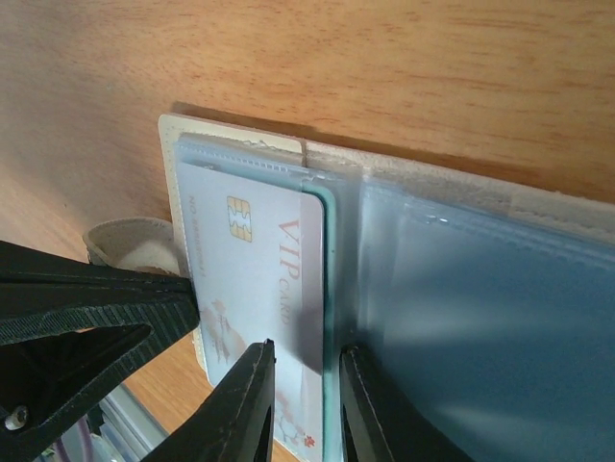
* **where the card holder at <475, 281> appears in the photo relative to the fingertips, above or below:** Above.
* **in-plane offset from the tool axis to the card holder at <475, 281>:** Right by 3 cm, up by 3 cm.
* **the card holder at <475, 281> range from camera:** 7 cm.
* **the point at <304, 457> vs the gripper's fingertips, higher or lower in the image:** Lower.
